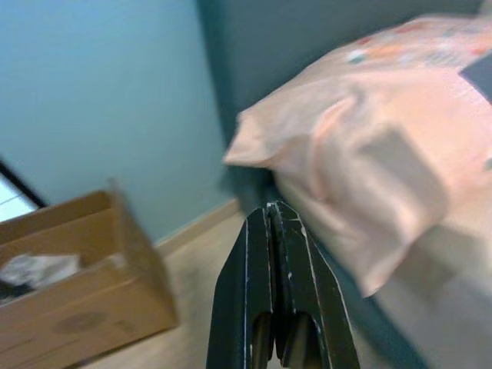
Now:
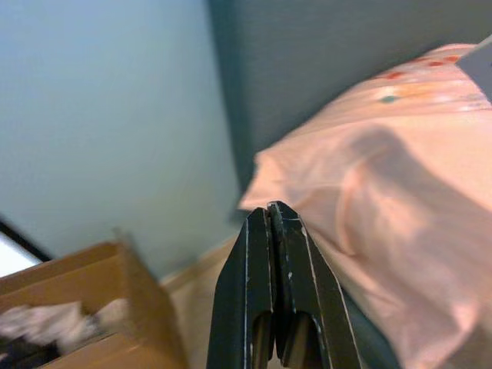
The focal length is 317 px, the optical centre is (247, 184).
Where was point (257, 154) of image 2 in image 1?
[239, 113]
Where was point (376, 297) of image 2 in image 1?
[342, 237]
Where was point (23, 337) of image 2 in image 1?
[26, 283]
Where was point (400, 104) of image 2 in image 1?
[367, 63]
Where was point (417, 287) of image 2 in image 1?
[372, 215]
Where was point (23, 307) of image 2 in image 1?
[25, 255]
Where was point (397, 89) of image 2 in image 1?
[364, 52]
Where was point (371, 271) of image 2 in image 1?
[338, 211]
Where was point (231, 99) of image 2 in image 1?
[215, 61]
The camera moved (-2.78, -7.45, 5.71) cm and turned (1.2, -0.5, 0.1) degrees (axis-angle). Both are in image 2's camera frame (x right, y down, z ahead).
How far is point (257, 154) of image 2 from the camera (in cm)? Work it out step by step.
In image 1: (239, 113)
Lens distortion: small
Corrected for the turn = (239, 113) rotated by (-1.2, 0.5, -0.1) degrees = (242, 120)
Parallax in y = 120 - 154 = -34 px
Pixels from centre = 120 - 184 = -64 px
Depth = (focal length × move down - pixels from centre × move ahead) / parallax = (317 × (-7.45) - (-64) × 5.71) / (-34) = (-2361.65 - (-365.44)) / (-34) = -1996.21 / (-34) = 58.7 cm
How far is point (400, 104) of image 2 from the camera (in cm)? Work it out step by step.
In image 1: (367, 63)
Lens distortion: small
Corrected for the turn = (367, 63) rotated by (-1.2, 0.5, -0.1) degrees = (369, 70)
Parallax in y = 70 - 104 = -34 px
Pixels from centre = 70 - 184 = -114 px
Depth = (focal length × move down - pixels from centre × move ahead) / parallax = (317 × (-7.45) - (-114) × 5.71) / (-34) = (-2361.65 - (-650.94)) / (-34) = -1710.71 / (-34) = 50.3 cm
